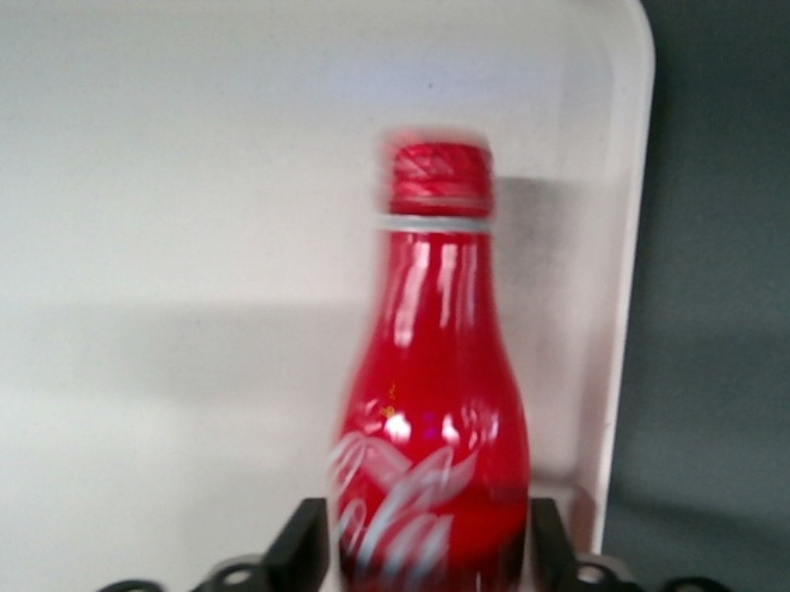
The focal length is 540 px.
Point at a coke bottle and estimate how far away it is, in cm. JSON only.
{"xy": [428, 465], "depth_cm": 12.0}
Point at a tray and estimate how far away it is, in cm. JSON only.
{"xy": [184, 281], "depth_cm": 19.2}
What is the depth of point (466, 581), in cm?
12.5
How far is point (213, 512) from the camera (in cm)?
20.0
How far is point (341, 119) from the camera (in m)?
0.177
